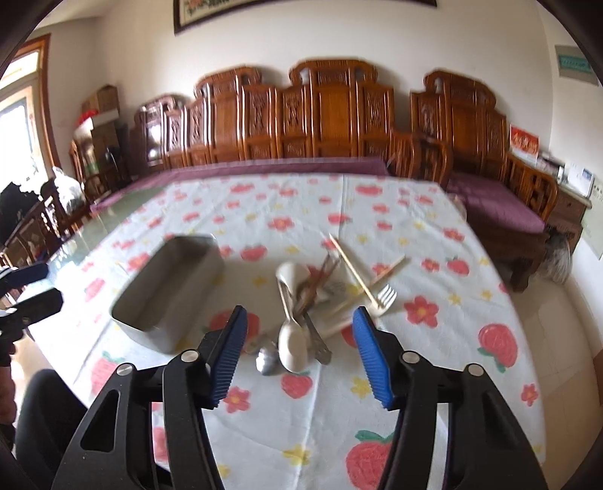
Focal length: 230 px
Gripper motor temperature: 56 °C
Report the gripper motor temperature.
The gripper motor temperature is 56 °C.
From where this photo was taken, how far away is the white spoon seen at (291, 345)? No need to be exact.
240 mm
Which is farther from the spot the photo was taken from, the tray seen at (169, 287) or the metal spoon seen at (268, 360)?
the tray
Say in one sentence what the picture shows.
A robot gripper with blue fingertips is in front of a table holding a pile of utensils and a grey tray, in a room with carved wooden seating.
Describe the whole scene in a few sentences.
A table covered with a white cloth printed with strawberries and flowers holds a grey rectangular tray and a pile of utensils, including spoons and a fork. Behind it are carved wooden seats with purple cushions against a pale wall. Two blue-tipped gripper fingers reach in from the bottom of the view.
